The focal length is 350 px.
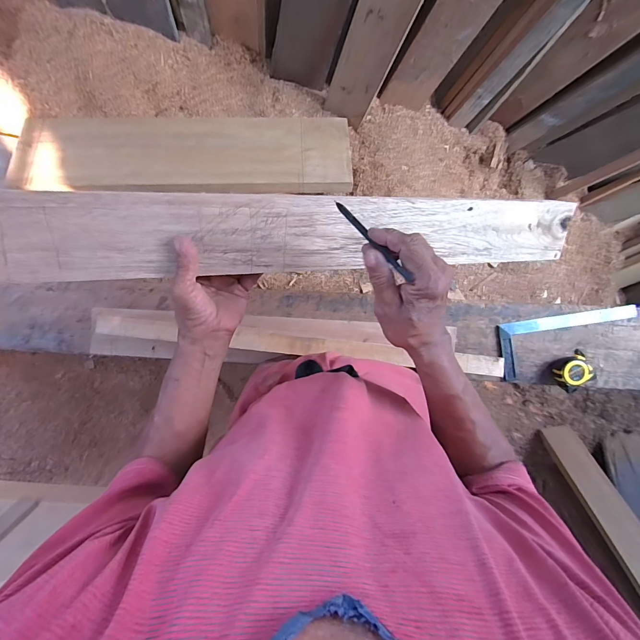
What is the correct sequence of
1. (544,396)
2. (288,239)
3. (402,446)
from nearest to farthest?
(402,446), (288,239), (544,396)

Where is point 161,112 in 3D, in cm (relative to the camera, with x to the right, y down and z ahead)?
(-40.6, -53.0, 88.7)

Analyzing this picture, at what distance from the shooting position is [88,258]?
1.224 ft

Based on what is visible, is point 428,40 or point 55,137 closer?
point 428,40

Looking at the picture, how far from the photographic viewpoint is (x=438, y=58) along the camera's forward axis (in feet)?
2.531

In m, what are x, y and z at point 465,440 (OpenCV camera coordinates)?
(0.166, 0.137, 0.396)

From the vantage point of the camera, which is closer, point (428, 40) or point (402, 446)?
point (402, 446)

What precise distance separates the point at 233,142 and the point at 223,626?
3.055 feet

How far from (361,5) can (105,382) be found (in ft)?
5.154

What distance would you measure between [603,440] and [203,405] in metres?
1.440

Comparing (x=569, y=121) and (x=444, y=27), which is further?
(x=569, y=121)

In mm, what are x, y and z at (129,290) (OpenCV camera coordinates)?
(-445, -70, 809)

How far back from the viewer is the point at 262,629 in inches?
6.99

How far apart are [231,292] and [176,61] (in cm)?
73.7

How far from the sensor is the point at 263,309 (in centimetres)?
83.3

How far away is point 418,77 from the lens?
32.12 inches

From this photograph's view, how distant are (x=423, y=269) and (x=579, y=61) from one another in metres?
0.830

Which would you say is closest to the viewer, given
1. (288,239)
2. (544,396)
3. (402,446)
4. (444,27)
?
(402,446)

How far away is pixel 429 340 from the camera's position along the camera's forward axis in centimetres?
37.1

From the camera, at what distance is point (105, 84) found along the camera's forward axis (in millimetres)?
839

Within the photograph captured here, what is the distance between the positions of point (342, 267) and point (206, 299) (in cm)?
17.7

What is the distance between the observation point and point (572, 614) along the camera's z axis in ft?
0.662

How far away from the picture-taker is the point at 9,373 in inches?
58.61
